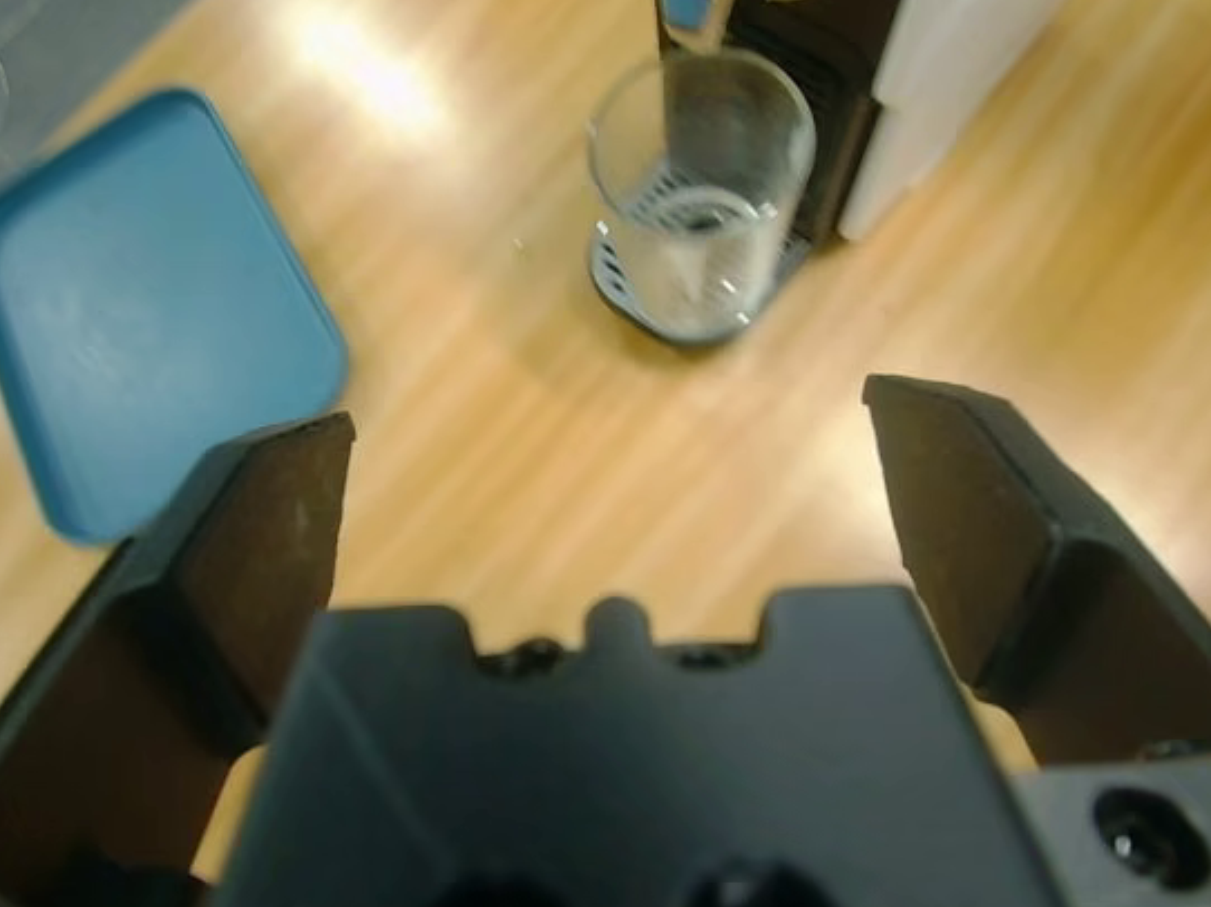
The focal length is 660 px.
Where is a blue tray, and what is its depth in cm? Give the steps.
Pixel: (130, 307)
Opposite edges: (3, 395), (283, 232)
Apparent span = √((283 − 3)² + (395 − 232)²) = 324 px
True span ≈ 17.0 cm
Depth = focal length × true span ÷ apparent span = 660 × 17.0 ÷ 324 = 34.6 cm
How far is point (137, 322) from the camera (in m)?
0.353
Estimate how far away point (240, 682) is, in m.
0.082
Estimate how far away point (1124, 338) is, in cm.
29.1
